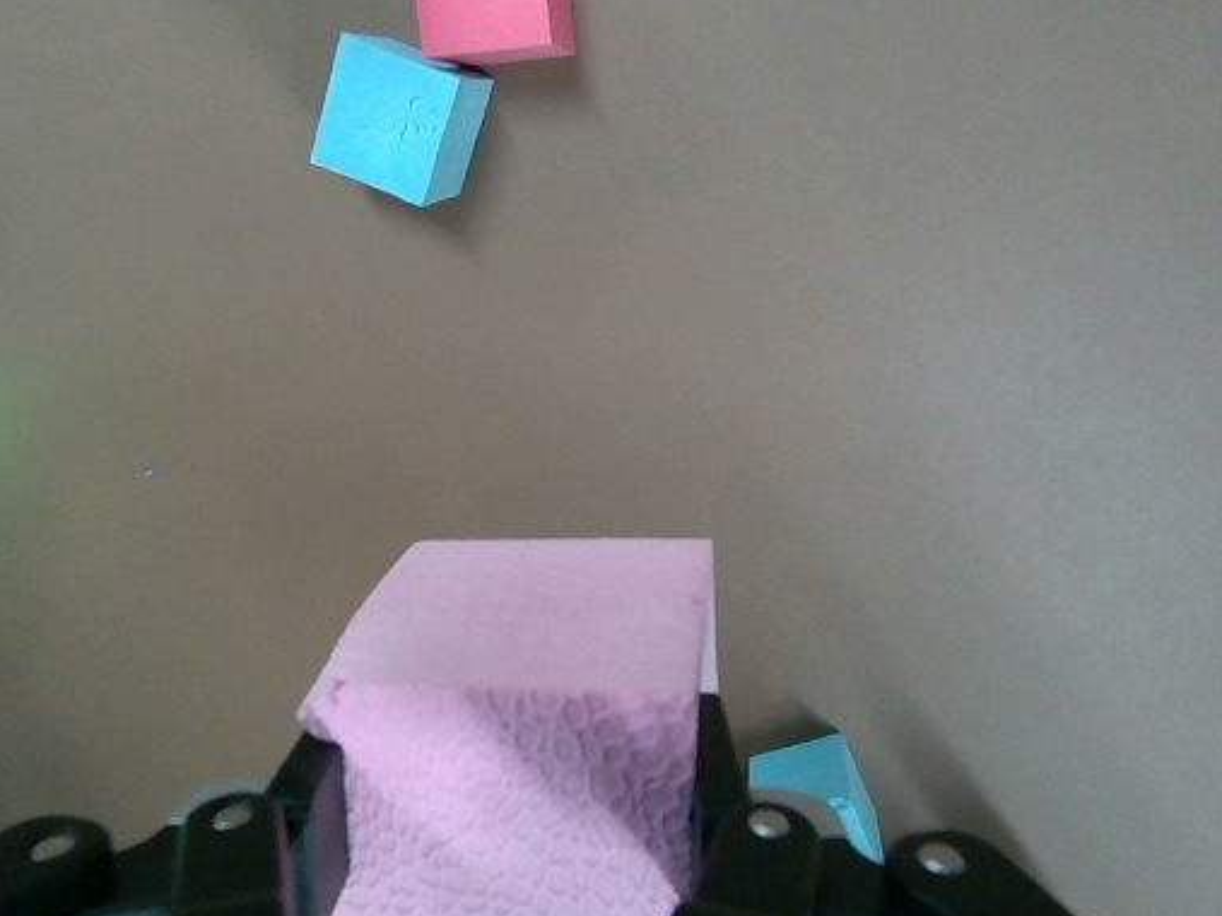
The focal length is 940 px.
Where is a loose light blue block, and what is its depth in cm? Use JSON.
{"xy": [401, 114], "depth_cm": 42.6}
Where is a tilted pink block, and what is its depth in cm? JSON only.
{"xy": [526, 623], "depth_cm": 15.0}
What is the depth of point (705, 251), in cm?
48.0
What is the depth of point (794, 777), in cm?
54.0
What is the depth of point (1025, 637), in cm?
51.6
